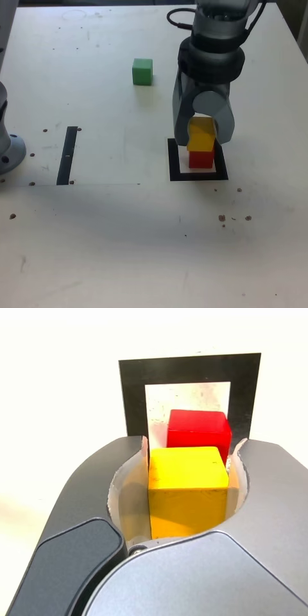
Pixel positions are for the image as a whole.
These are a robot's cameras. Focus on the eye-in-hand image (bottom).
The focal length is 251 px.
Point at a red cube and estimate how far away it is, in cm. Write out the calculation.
Pixel: (199, 431)
Opposite edges: (167, 427), (230, 439)
Size in pixels = √((230 − 167)² + (439 − 427)²) = 64 px
True size ≈ 3.9 cm
Depth = focal length × true size ÷ size in pixels = 251 × 3.9 ÷ 64 = 15.3 cm
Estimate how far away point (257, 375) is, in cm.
16.5
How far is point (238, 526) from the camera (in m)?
0.064
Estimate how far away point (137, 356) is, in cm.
17.0
